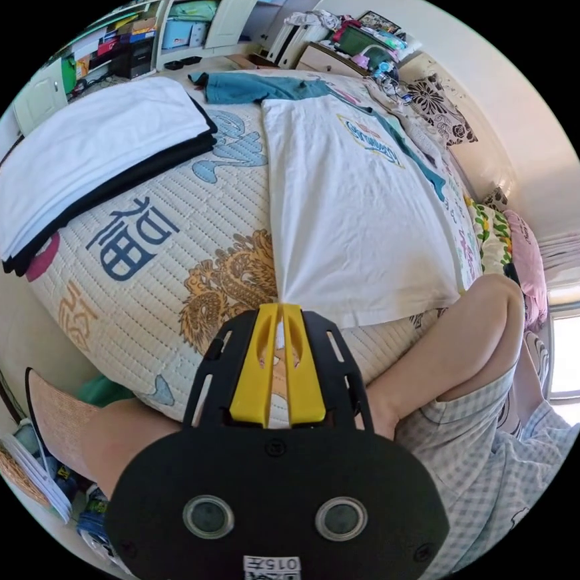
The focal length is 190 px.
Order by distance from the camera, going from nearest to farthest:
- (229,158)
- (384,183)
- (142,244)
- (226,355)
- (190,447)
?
(190,447), (226,355), (142,244), (229,158), (384,183)

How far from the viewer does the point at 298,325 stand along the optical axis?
10.0 centimetres

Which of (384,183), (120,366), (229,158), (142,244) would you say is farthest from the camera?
(384,183)

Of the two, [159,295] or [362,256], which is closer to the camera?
[159,295]

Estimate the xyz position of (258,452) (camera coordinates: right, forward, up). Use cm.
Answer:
(-0.9, 4.1, -4.7)

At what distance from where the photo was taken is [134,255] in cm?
13.7

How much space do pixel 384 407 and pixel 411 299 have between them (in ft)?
0.618

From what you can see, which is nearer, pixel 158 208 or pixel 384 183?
pixel 158 208

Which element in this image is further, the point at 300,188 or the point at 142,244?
the point at 300,188

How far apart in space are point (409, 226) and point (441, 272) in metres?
0.158

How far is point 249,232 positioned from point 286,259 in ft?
0.164

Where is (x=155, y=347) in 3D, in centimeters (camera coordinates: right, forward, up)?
(-11.4, 12.8, -4.7)

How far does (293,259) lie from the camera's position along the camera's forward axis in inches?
8.02

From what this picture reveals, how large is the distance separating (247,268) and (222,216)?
0.065 metres

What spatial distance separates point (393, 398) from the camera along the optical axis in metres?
0.228

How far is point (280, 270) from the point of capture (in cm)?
19.0

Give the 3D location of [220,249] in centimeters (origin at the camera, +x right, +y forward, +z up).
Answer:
(-7.1, 18.1, 4.2)

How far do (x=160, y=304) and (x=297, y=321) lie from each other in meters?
0.124

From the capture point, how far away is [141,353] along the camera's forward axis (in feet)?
0.397

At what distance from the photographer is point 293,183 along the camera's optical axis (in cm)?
22.7

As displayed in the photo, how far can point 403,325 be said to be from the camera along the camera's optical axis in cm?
28.3

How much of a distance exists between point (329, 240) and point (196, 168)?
192mm

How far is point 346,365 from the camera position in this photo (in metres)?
0.077
